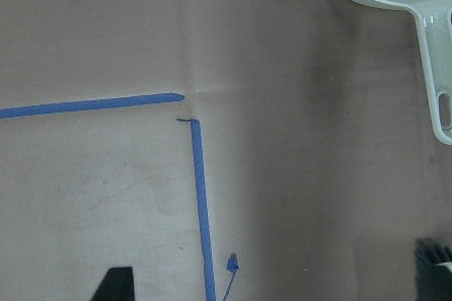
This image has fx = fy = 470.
<question>What about the dustpan handle, within 61 centimetres of the jaw tips?</question>
<answer>yes</answer>
